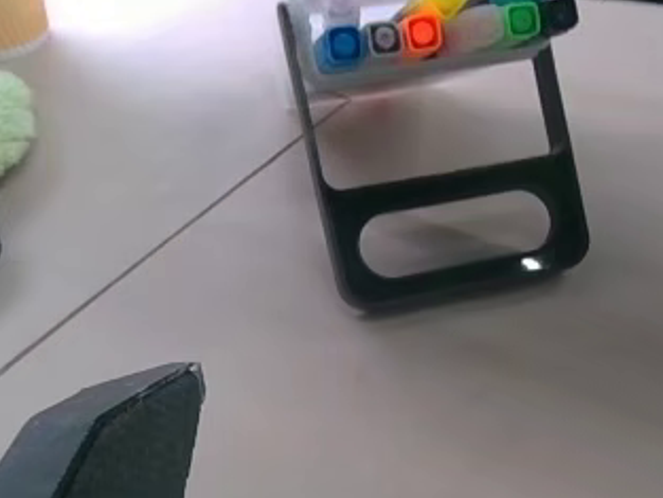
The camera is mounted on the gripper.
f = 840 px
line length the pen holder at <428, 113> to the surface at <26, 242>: 15.4 centimetres
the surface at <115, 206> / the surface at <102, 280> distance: 4.1 centimetres
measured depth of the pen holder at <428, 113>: 33.4 centimetres
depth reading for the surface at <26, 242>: 29.3 centimetres
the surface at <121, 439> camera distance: 7.7 centimetres
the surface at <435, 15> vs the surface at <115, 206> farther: The surface at <115, 206>
